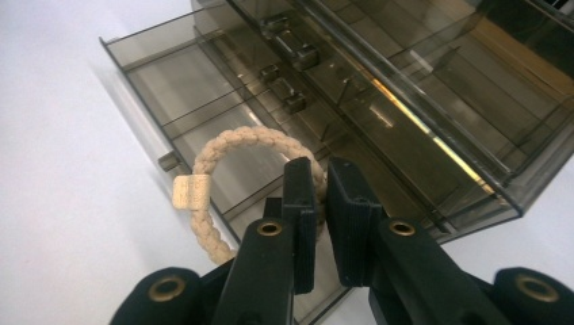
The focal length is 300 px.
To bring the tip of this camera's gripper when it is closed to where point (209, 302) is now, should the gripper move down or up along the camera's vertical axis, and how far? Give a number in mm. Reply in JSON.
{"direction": "down", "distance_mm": 23}

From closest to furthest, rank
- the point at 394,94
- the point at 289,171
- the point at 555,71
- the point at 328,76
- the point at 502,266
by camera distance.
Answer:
the point at 289,171, the point at 394,94, the point at 328,76, the point at 555,71, the point at 502,266

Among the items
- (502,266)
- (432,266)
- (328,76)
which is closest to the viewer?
(432,266)

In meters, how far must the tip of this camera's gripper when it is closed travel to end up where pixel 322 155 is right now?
0.073

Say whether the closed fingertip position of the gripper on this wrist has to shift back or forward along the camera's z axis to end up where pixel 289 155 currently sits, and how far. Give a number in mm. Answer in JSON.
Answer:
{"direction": "back", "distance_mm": 17}

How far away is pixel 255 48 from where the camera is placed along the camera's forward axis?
7.17 inches

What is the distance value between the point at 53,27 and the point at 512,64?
1.114 ft

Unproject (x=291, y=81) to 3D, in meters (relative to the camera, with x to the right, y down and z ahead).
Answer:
(0.003, -0.046, 0.168)

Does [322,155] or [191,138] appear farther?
[191,138]

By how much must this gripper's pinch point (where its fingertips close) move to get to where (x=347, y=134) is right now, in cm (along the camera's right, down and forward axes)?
(2.2, -2.1, 4.0)

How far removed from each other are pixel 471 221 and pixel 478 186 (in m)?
0.019

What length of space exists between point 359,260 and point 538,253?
0.208m

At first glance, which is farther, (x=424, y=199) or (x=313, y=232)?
(x=424, y=199)

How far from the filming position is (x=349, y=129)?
148 millimetres

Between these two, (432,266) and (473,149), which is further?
(473,149)

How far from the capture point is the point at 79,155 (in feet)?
0.624

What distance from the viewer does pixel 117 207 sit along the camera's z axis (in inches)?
7.01

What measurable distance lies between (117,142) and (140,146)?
0.015 metres

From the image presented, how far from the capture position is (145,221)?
6.96 inches

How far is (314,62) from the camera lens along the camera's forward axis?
0.461 feet

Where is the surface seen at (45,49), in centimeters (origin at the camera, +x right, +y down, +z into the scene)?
(-18.7, -8.7, 22.6)

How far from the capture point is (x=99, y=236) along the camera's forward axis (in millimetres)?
169

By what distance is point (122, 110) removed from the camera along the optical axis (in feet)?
0.692

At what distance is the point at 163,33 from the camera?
0.718ft

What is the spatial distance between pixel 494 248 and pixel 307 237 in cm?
19.5

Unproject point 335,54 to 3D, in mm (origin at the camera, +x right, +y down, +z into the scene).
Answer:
(21, -48, 130)

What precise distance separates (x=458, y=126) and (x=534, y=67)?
0.119 metres
